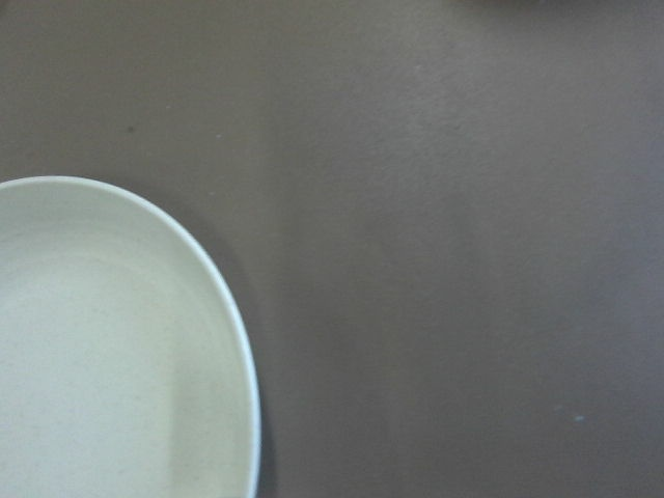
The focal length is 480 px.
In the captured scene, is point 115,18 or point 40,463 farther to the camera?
point 115,18

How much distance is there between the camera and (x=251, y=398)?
0.184 m

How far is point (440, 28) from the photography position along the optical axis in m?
0.216

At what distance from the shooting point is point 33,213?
8.50 inches

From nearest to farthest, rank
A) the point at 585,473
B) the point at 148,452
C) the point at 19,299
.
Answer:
the point at 585,473
the point at 148,452
the point at 19,299

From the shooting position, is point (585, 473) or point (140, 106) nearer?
point (585, 473)

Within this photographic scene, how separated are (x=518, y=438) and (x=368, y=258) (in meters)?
0.084

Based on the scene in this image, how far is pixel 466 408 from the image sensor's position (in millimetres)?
172

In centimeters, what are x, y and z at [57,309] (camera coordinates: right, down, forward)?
(-12.2, 2.7, 21.1)

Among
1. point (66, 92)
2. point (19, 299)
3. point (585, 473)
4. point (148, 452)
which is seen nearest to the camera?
point (585, 473)

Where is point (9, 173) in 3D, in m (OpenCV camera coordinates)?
(-0.160, -0.037, 0.237)

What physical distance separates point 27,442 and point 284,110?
0.585 ft

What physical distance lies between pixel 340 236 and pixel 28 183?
0.460 ft

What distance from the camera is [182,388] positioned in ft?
0.629

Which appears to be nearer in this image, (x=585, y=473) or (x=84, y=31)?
(x=585, y=473)

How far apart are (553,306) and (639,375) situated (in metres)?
0.035

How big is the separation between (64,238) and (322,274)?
0.120 m

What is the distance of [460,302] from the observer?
0.598 ft

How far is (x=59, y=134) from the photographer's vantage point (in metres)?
0.238

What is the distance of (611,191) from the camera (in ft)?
0.602

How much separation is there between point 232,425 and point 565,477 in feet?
0.391

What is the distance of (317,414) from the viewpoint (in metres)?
0.181

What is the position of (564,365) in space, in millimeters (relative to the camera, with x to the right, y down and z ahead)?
(82, 42, 170)
